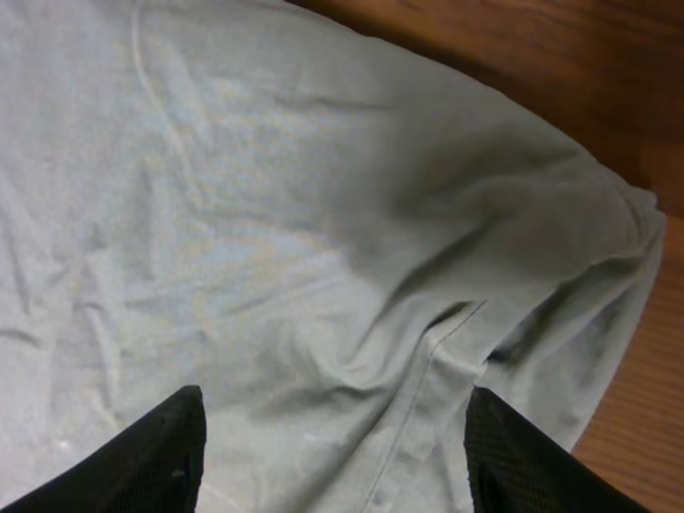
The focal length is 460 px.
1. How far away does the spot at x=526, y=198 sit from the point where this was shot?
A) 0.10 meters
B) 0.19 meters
B)
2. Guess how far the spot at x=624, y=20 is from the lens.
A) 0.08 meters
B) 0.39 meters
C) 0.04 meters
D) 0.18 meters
D)
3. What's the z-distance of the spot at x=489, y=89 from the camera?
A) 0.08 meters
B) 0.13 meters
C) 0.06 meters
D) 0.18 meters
D)
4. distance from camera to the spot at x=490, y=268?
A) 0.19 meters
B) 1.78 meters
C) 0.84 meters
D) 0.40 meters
A)
